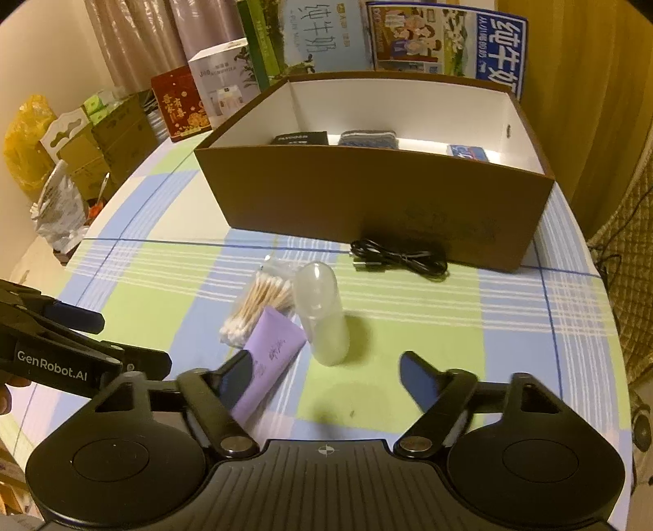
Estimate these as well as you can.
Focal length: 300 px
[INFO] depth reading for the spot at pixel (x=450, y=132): 40 cm
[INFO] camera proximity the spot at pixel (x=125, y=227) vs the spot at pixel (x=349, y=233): the spot at pixel (x=349, y=233)
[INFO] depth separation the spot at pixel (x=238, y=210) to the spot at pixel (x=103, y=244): 8 cm
